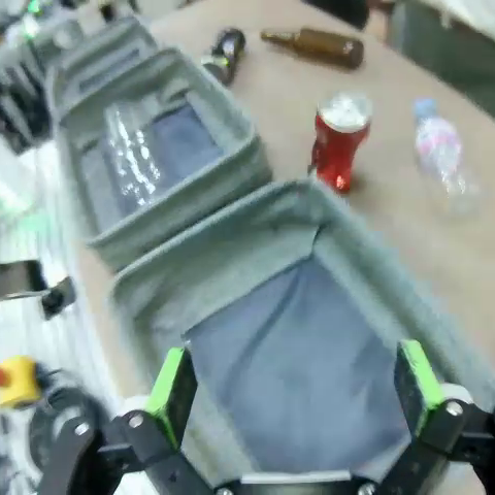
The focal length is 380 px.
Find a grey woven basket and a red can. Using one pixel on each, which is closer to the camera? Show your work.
Grey woven basket: pixel (167, 85), depth ≈ 52.9 cm
Red can: pixel (343, 116), depth ≈ 32.5 cm
Comparison: 32.5 < 52.9
Closer to the camera: red can
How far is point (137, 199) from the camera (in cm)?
46.3
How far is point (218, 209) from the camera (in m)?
0.389
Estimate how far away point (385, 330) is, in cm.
32.6
